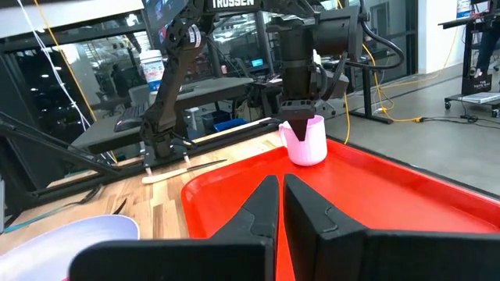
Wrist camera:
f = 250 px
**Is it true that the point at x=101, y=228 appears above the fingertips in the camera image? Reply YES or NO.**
NO

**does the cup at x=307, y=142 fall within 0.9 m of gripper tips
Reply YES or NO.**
YES

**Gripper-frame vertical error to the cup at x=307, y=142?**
down by 0.128 m

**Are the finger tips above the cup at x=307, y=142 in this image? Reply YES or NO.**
NO

